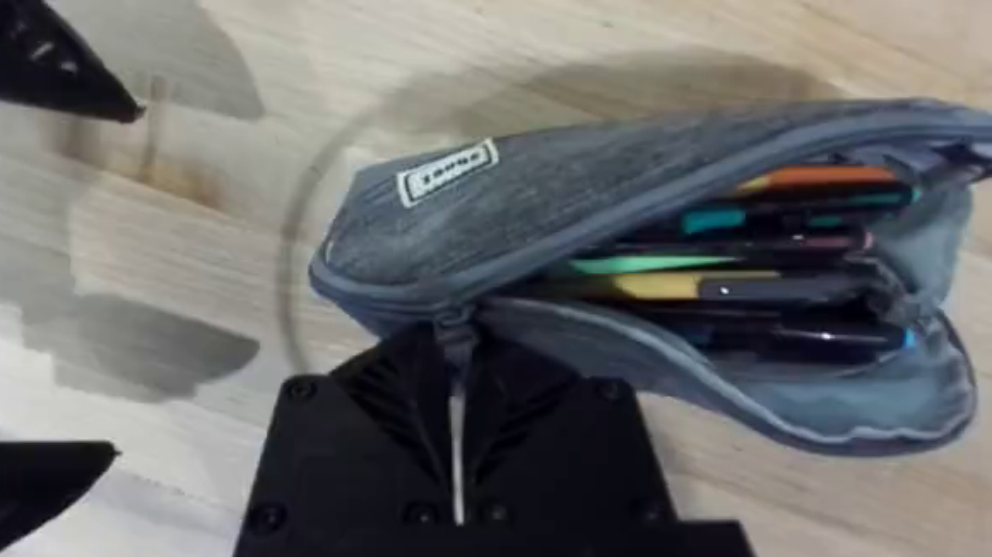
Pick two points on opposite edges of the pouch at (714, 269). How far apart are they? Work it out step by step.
Actual size ~ 22.9 cm
Edge pixels: (319, 251), (950, 280)
Size in the image = sqrt((950 - 319)**2 + (280 - 251)**2) = 632 px
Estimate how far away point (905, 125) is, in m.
0.163
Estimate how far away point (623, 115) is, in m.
0.255
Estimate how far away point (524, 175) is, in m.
0.194
